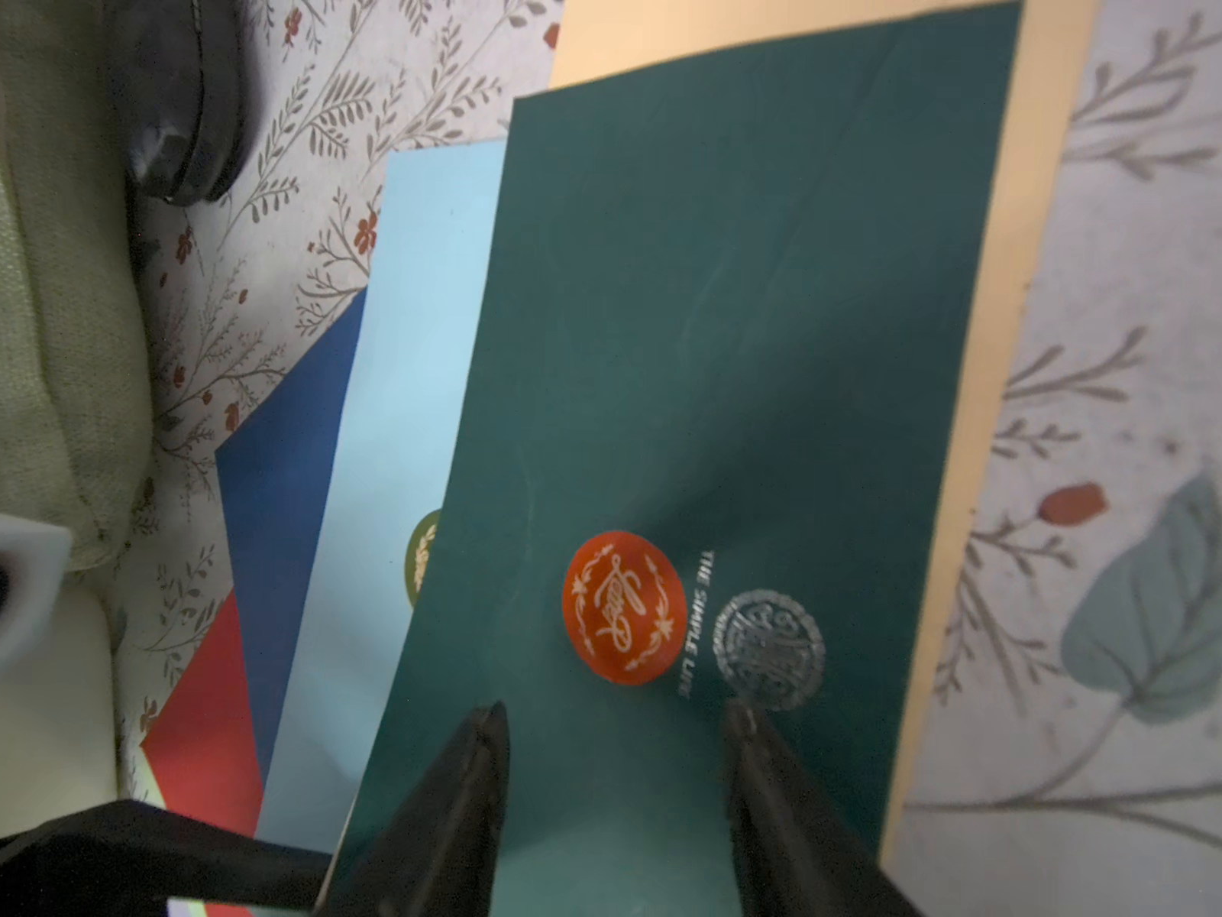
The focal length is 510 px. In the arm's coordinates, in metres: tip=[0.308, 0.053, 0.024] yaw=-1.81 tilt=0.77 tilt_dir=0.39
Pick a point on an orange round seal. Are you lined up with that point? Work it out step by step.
Orange round seal: at (621, 587)
Going straight down, the gripper lands at: (646, 719)
Offset right in the picture ≈ -0.004 m
Offset up in the picture ≈ 0.025 m
Picture right, in the arm's axes = (cos(yaw), sin(yaw)) = (cos(-1.81), sin(-1.81)) = (-0.237, -0.972)
Picture up, in the arm's axes = (-sin(yaw), cos(yaw)) = (0.972, -0.237)
Move = offset right × picture right + offset up × picture up = -0.004 × (-0.237, -0.972) + 0.025 × (0.972, -0.237) = (0.025, -0.002) m
Goal = tip + move = (0.308, 0.053) + (0.025, -0.002) = (0.333, 0.051) m
Length of the move = √(0.025² + (-0.002)²) = 0.025 m
Lined up (within 0.02 m)? 0.025 ≥ 0.02, so no
